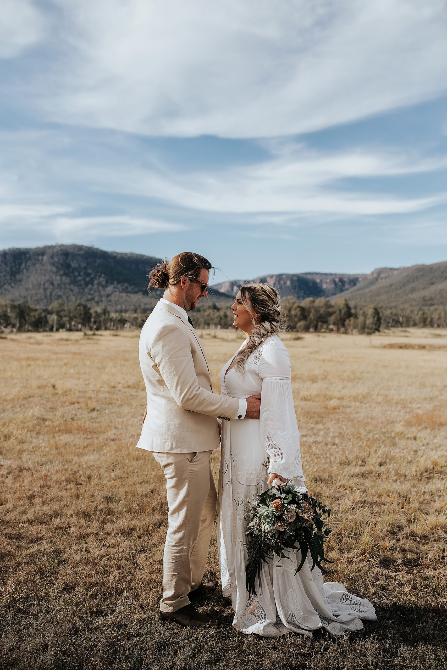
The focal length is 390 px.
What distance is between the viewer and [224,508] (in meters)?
3.43

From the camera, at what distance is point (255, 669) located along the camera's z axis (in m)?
2.94

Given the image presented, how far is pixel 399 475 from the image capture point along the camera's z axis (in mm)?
6918

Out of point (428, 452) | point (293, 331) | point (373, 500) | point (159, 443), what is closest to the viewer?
point (159, 443)

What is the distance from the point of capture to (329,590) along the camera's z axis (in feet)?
12.1

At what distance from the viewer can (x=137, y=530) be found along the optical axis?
494cm

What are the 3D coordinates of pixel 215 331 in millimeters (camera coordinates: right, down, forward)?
(-1606, -699, 77875)

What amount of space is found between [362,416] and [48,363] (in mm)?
16728

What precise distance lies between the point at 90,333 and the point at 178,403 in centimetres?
6572

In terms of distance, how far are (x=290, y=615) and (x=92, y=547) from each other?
242 cm

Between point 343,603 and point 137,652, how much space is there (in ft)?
6.03

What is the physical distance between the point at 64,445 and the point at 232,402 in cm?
625

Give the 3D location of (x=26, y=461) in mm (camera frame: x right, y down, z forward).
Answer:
(-3609, 2320, 7215)

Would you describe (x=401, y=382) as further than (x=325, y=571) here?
Yes

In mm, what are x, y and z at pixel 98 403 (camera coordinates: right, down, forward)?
(-3870, 2117, 12172)

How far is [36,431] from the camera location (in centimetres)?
909

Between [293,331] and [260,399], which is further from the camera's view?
[293,331]

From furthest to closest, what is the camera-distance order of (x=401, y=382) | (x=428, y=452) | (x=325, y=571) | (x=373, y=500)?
(x=401, y=382), (x=428, y=452), (x=373, y=500), (x=325, y=571)

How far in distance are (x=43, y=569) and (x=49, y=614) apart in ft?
2.38

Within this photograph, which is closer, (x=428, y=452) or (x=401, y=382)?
(x=428, y=452)

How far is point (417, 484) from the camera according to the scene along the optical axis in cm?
652

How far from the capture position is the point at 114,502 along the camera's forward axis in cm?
570

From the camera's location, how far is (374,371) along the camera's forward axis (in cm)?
2100
